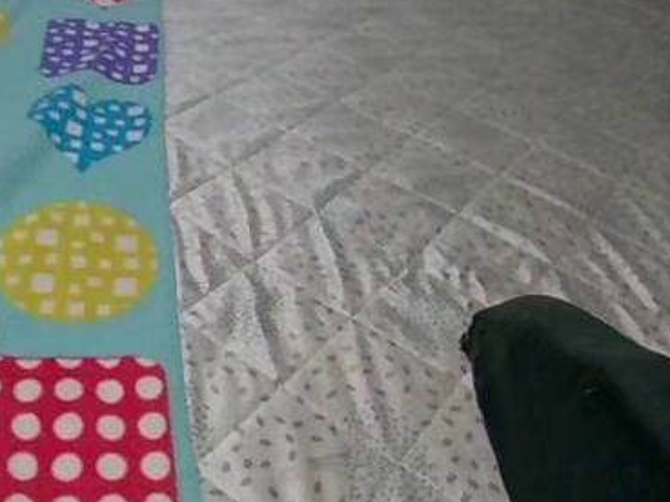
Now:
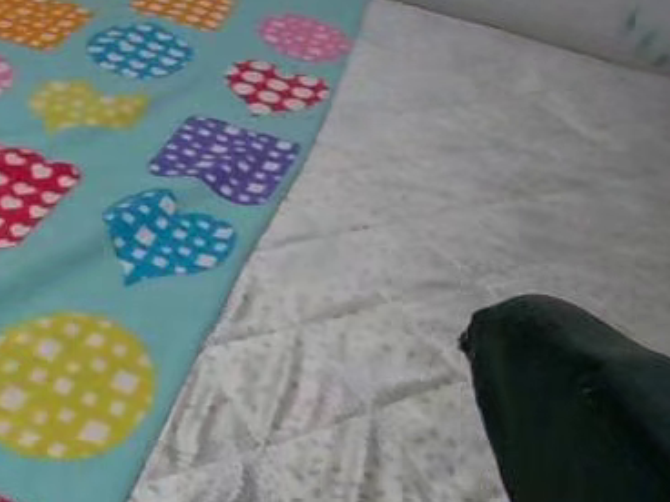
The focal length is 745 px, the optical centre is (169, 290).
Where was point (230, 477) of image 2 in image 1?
[243, 288]
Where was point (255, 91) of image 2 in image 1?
out of view
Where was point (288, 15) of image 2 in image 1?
out of view
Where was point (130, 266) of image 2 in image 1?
[75, 156]
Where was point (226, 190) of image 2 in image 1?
[117, 75]
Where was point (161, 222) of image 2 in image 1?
[81, 114]
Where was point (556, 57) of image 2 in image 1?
out of view
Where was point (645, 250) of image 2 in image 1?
[441, 48]
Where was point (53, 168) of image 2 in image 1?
out of view
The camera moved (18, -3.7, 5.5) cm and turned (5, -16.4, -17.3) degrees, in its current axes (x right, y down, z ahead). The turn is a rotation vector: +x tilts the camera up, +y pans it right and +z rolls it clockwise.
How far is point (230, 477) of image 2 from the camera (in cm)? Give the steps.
In image 1: (243, 288)
Lens distortion: small
With the camera's turn undone = (243, 288) rotated by (-5, 16.4, 17.3) degrees = (455, 413)
Disparity in x = 455 - 230 = 225 px
Pixels from centre = 455 - 169 = 286 px
Depth = (focal length * move right - pixels from centre * move ahead) / disparity = (745 * 18 - 286 * 5.5) / 225 = (13410 - 1573) / 225 = 11837 / 225 = 52.6 cm
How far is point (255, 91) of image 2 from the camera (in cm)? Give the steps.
In image 1: out of view, so can't triangulate
Depth ~ 91.3 cm
